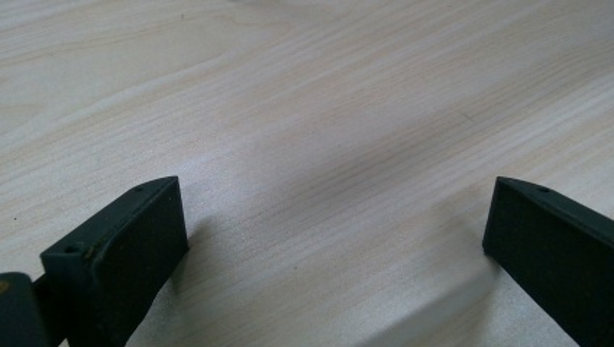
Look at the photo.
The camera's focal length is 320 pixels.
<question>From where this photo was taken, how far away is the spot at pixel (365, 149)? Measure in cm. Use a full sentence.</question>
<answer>From where the picture was taken, the spot at pixel (365, 149) is about 11.4 cm away.</answer>
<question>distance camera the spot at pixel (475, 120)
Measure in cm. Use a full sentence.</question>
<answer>The depth of the spot at pixel (475, 120) is 12.0 cm.</answer>
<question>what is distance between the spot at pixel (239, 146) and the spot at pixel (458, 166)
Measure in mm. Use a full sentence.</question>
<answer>As the crow flies, the spot at pixel (239, 146) to the spot at pixel (458, 166) is 79 mm.</answer>
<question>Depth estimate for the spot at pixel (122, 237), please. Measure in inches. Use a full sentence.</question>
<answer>Looking through the camera, the spot at pixel (122, 237) is about 2.5 in away.</answer>
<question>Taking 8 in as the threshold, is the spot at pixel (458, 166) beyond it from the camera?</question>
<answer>No.</answer>
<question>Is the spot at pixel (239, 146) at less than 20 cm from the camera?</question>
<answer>Yes.</answer>
